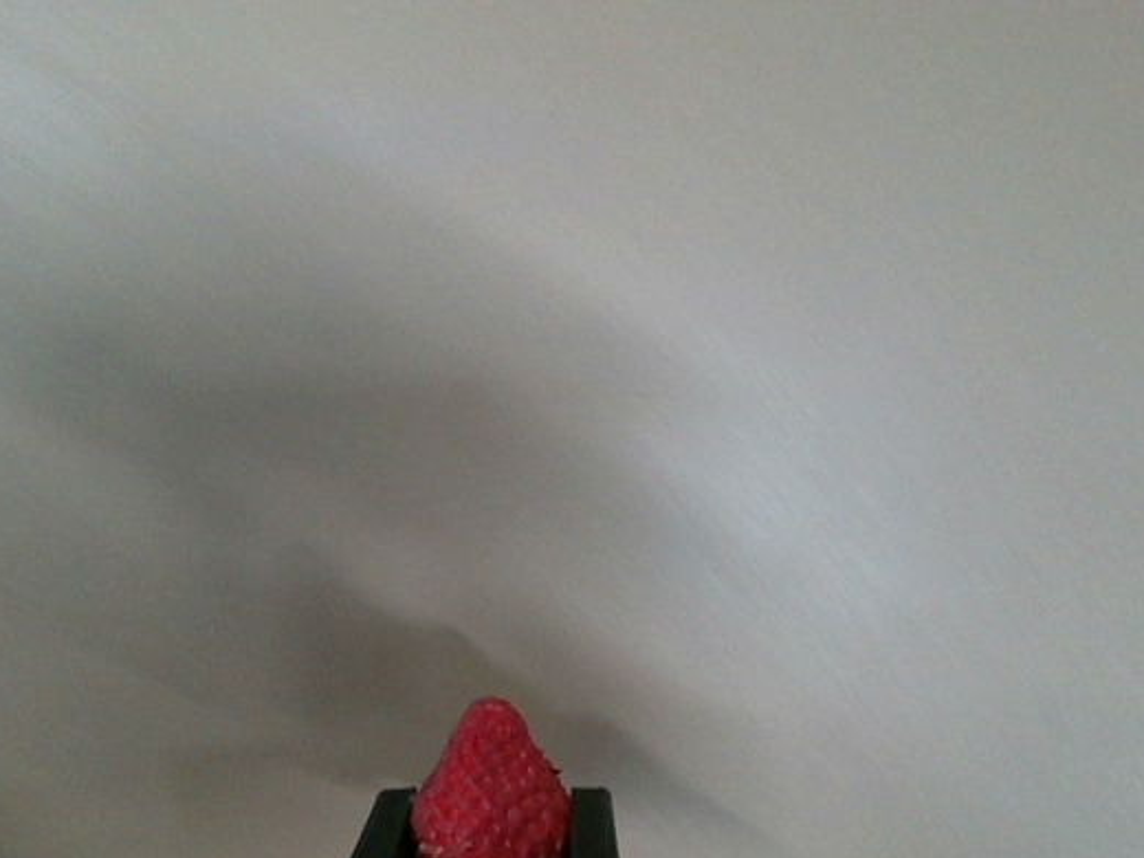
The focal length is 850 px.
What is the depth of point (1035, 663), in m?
0.19
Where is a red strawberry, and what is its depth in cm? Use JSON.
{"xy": [489, 815], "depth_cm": 14.0}
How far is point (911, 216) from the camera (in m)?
0.17
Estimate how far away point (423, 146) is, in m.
0.17
